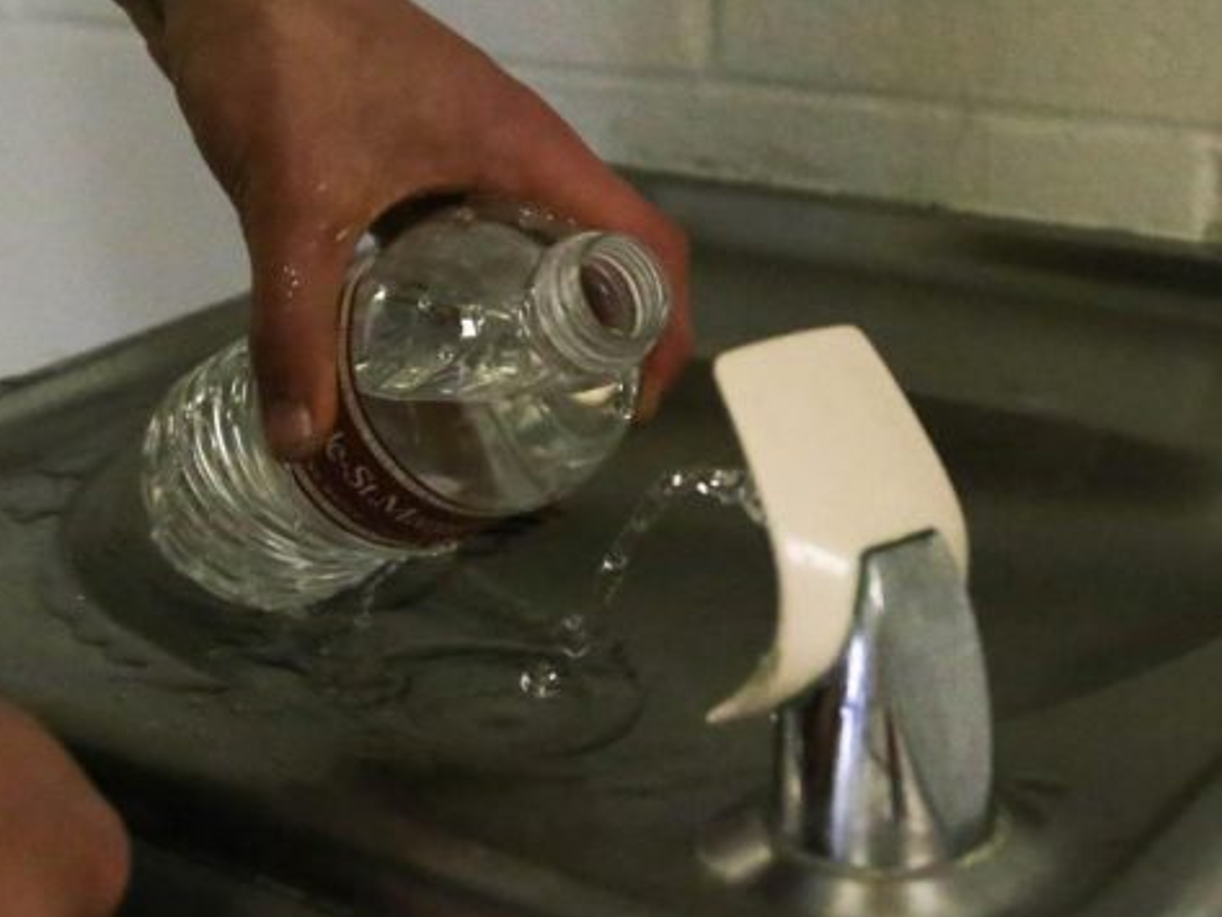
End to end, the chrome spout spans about 6.5cm.
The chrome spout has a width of 4.1cm.
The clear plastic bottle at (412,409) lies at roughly 83.0cm from the camera.
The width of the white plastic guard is 3.8cm.
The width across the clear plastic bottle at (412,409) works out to 6.7cm.
